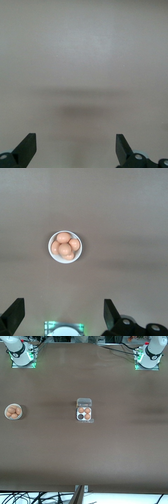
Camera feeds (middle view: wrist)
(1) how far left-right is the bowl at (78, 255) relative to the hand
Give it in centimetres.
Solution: right by 2.8
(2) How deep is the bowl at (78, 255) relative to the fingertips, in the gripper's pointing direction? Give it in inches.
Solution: 13.0
